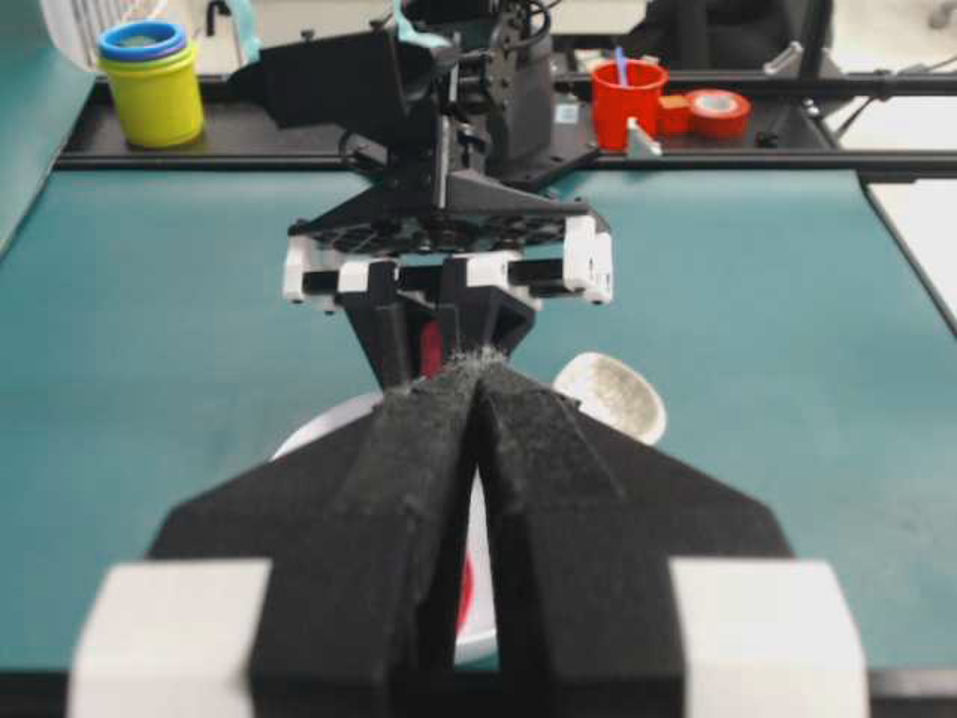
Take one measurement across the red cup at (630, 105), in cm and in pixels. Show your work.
Physical size ≈ 6.0 cm
Edge pixels: (592, 105), (658, 105)
Apparent size = 658 − 592 = 66 px
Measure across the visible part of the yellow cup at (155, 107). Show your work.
Physical size ≈ 7.3 cm
Edge pixels: (148, 61), (162, 147)
Apparent size = √((162 − 148)² + (147 − 61)²) = 87 px
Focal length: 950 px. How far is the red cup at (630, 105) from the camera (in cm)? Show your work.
Distance from the camera = focal length × physical size / apparent size = 950 × 6.0 / 66 = 86.4 cm
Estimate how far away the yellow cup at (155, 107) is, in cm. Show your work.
Distance from the camera = focal length × physical size / apparent size = 950 × 7.3 / 87 = 79.7 cm
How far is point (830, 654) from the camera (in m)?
0.051
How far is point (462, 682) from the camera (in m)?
0.062
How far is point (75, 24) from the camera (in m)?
0.849
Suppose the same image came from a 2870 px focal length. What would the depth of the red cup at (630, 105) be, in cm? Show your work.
Distance from the camera = focal length × physical size / apparent size = 2870 × 6.0 / 66 = 260.9 cm
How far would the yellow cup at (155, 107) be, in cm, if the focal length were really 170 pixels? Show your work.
Distance from the camera = focal length × physical size / apparent size = 170 × 7.3 / 87 = 14.3 cm
